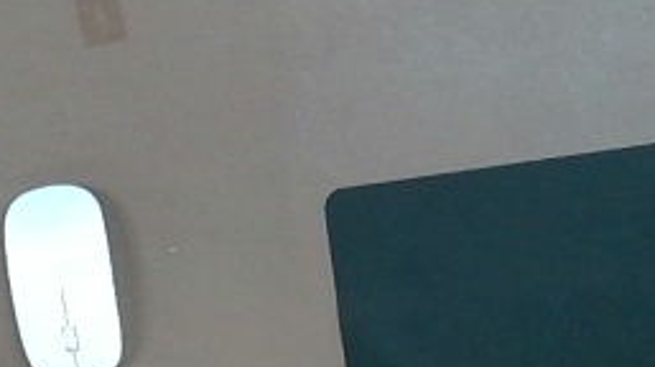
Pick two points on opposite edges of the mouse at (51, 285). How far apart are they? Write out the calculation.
Actual size ~ 5.9 cm
Opposite edges: (11, 292), (111, 275)
Apparent size = sqrt((111 - 11)**2 + (292 - 275)**2) = 101 px
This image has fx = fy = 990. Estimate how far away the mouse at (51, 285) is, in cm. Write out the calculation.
Depth = focal length * actual size / apparent size = 990 * 5.9 / 101 = 57.8 cm
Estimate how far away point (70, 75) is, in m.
0.56
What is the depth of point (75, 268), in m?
0.56
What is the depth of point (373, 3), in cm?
55.3
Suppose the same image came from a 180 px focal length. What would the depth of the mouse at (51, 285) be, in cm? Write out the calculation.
Depth = focal length * actual size / apparent size = 180 * 5.9 / 101 = 10.5 cm
